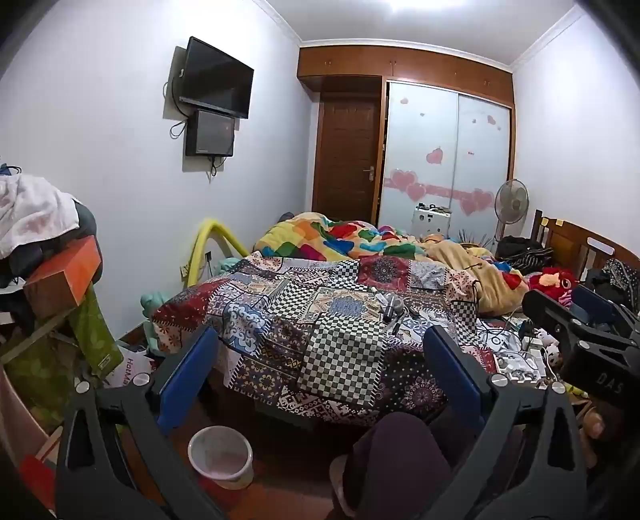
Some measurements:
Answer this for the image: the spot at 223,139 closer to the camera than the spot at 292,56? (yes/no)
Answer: Yes
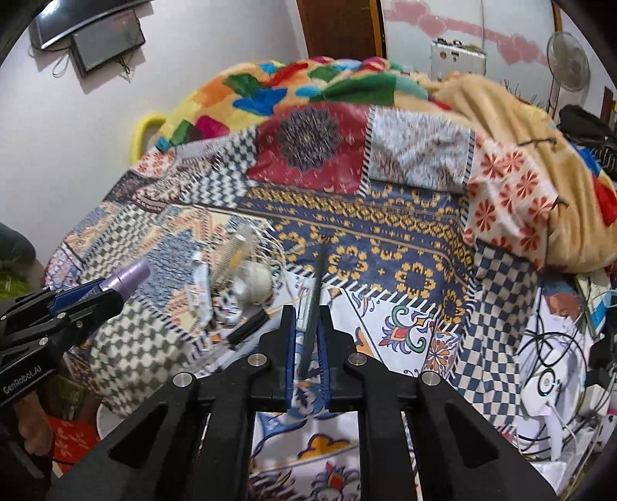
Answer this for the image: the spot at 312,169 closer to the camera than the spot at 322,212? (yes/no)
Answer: No
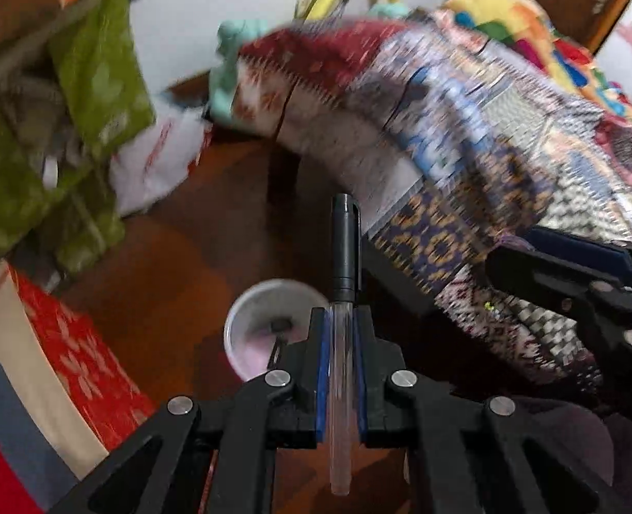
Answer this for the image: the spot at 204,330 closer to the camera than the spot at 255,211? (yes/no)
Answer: Yes
